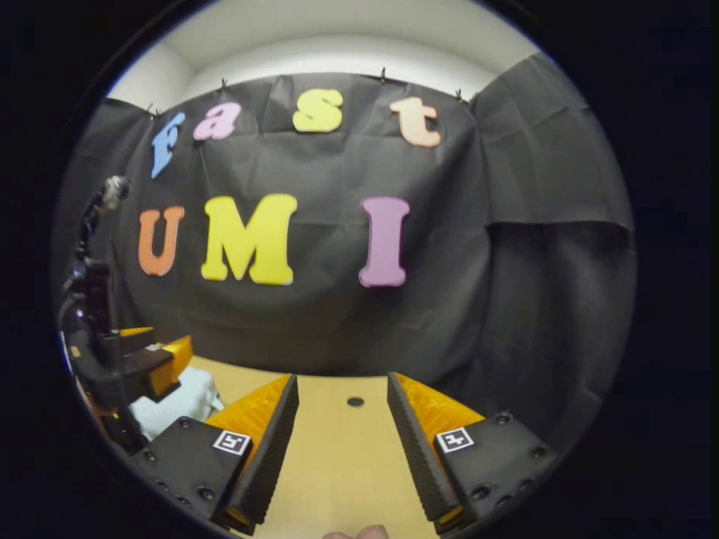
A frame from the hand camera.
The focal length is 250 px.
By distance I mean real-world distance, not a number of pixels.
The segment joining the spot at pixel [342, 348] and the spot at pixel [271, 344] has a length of 26.2 cm.
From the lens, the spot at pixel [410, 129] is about 86.5 cm away.
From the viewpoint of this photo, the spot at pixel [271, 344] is 83.8 cm away.
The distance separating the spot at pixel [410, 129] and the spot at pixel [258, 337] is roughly 108.5 cm.
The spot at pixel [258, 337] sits 83.3 cm from the camera.
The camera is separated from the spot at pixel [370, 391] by 75.6 cm.
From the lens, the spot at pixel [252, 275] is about 80.7 cm away.
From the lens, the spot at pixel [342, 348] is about 86.4 cm away.
